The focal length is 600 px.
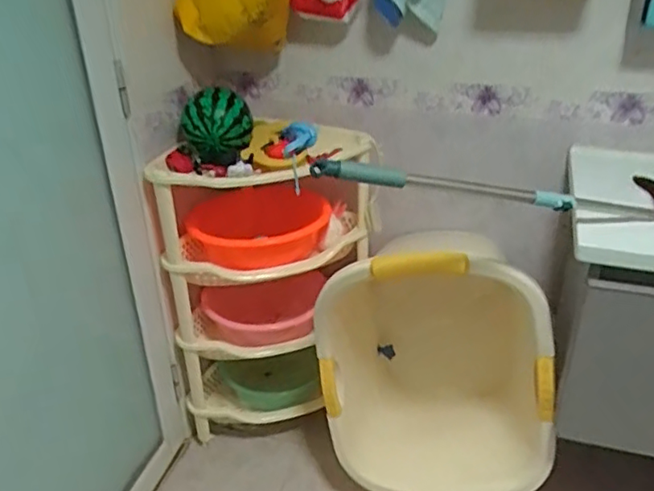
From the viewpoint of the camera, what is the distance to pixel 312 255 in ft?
4.45

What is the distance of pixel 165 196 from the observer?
47.76 inches

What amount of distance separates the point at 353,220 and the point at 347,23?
1.464ft

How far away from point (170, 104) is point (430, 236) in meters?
0.66

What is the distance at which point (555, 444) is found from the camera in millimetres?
1223

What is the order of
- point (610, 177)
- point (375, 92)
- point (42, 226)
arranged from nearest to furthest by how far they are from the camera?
point (42, 226), point (610, 177), point (375, 92)

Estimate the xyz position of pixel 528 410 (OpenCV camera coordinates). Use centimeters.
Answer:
(49.7, 40.7, 147.6)

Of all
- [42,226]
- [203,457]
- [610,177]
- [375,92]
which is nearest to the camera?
[42,226]

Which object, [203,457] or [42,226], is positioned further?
[203,457]

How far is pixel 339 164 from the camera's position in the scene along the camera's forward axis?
843mm

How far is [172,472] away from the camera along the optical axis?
1.47 metres

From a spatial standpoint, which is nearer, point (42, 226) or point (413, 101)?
point (42, 226)

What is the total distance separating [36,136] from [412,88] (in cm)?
79.8

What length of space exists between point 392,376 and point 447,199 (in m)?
0.50

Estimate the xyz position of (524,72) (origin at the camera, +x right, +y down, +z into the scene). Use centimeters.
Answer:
(41.9, -36.8, 126.9)

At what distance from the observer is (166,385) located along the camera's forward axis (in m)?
1.46

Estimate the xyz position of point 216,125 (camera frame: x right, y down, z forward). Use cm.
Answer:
(-22.2, -24.2, 120.1)

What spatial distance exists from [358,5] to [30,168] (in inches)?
28.22

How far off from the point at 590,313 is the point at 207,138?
2.611 ft

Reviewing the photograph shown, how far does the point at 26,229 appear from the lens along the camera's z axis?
1062mm

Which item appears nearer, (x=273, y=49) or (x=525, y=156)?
(x=273, y=49)

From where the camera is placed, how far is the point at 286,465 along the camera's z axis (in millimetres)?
1499

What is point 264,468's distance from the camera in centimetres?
149.4
